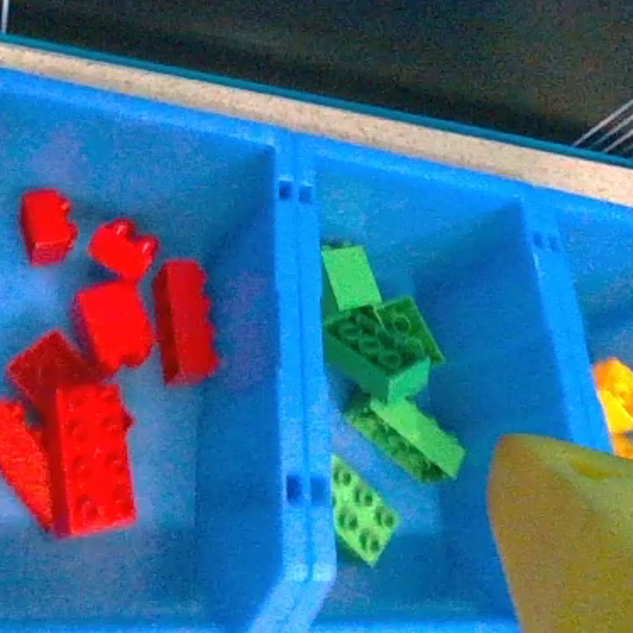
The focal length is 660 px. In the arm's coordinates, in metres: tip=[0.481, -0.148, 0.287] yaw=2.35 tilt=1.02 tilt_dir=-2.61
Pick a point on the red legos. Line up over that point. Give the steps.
Red legos: pixel (88, 373)
Where the gripper would land: (35, 551)
Gap right in the image ≈ 0.012 m
Gap up in the image ≈ 0.079 m
Image right, in the arm's axes = (cos(yaw), sin(yaw)) = (cos(2.35), sin(2.35)) = (-0.703, 0.711)
Image up, in the arm's axes = (-sin(yaw), cos(yaw)) = (-0.711, -0.703)
Move = gap right × image right + gap up × image up = 0.012 × (-0.703, 0.711) + 0.079 × (-0.711, -0.703) = (-0.065, -0.047) m
Goal = tip + move = (0.481, -0.148) + (-0.065, -0.047) = (0.416, -0.195) m
Distance to move = √((-0.065)² + (-0.047)²) = 0.080 m
Lined up to begin with (within 0.02 m)? 0.080 ≥ 0.02, so no
